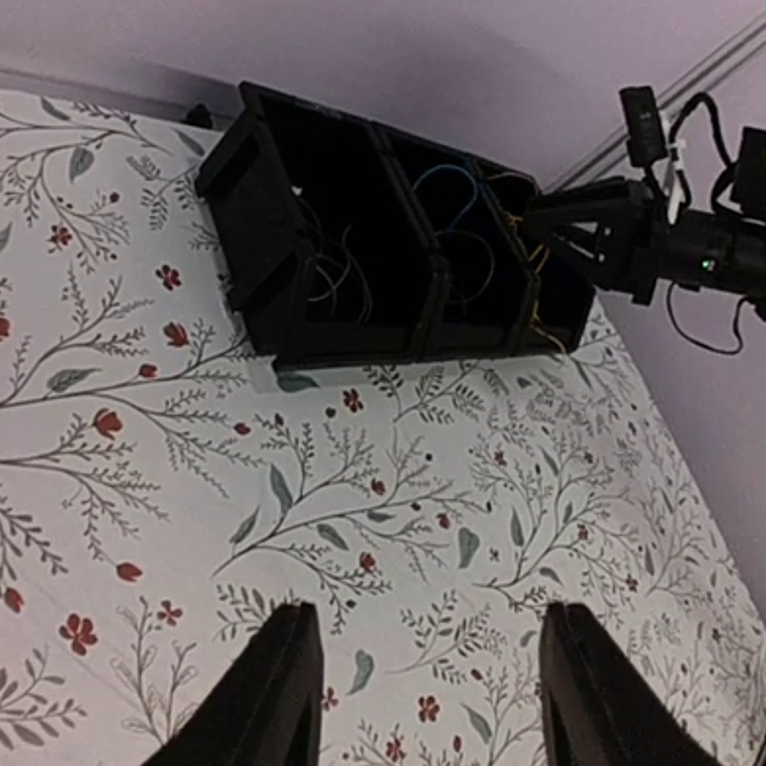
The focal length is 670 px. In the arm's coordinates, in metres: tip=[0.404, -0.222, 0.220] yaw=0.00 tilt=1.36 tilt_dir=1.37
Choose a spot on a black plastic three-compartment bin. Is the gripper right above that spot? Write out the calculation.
Black plastic three-compartment bin: at (372, 248)
Spot straight below the gripper: (59, 718)
Gap right in the image ≈ 0.096 m
Gap up in the image ≈ 0.325 m
Image right, in the arm's axes = (cos(yaw), sin(yaw)) = (cos(0.00), sin(0.00)) = (1.000, 0.000)
Image up, in the arm's axes = (-sin(yaw), cos(yaw)) = (0.000, 1.000)
Move = gap right · image right + gap up · image up = 0.096 · (1.000, 0.000) + 0.325 · (0.000, 1.000) = (0.096, 0.325) m
New position = tip + move = (0.404, -0.222) + (0.096, 0.325) = (0.500, 0.103) m
Distance to move = √(0.096² + 0.325²) = 0.339 m
Lined up (within 0.02 m)? 0.339 ≥ 0.02, so no
